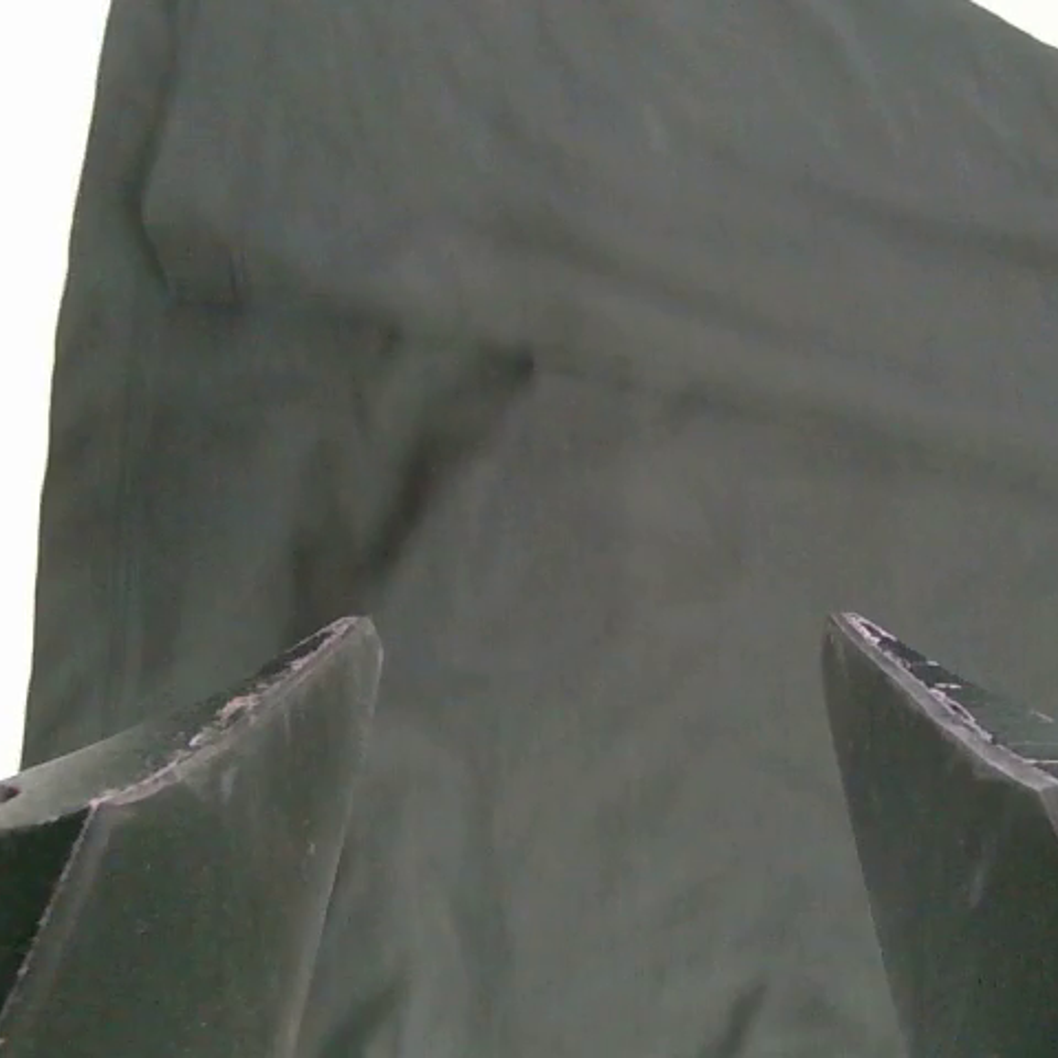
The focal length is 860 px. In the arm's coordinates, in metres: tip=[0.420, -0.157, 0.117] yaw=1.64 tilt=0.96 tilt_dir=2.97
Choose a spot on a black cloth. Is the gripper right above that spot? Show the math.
Black cloth: pixel (596, 342)
Spot straight below the gripper: (487, 612)
Error right in the picture ~ 0.033 m
Error up in the picture ~ 0.079 m
Picture right, in the arm's axes = (cos(yaw), sin(yaw)) = (cos(1.64), sin(1.64)) = (-0.069, 0.998)
Picture up, in the arm's axes = (-sin(yaw), cos(yaw)) = (-0.998, -0.069)
Move = error right * picture right + error up * picture up = 0.033 * (-0.069, 0.998) + 0.079 * (-0.998, -0.069) = (-0.081, 0.027) m
New position = tip + move = (0.420, -0.157) + (-0.081, 0.027) = (0.339, -0.130) m
Distance to move = sqrt((-0.081)**2 + 0.027**2) = 0.085 m
Lined up (within 0.02 m)? 0.085 >= 0.02, so no
